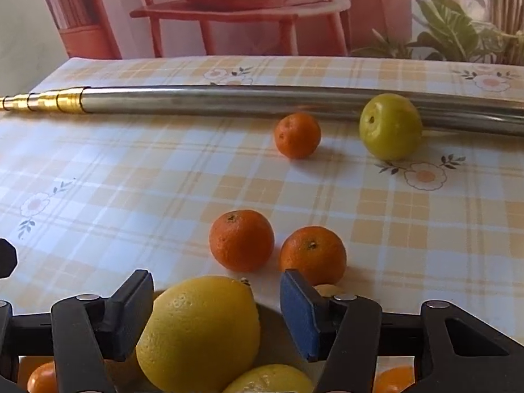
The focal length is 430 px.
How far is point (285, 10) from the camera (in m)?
0.73
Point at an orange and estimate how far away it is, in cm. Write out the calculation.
Pixel: (239, 233)
Edges: (209, 241), (273, 241)
Size in the image = 273 − 209 = 64 px
Actual size ≈ 3.8 cm
Distance = focal length × actual size / size in the image = 430 × 3.8 / 64 = 25.5 cm
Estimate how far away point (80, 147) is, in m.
0.41
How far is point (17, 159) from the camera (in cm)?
42.8
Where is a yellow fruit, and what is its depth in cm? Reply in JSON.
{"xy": [391, 126], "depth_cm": 27.4}
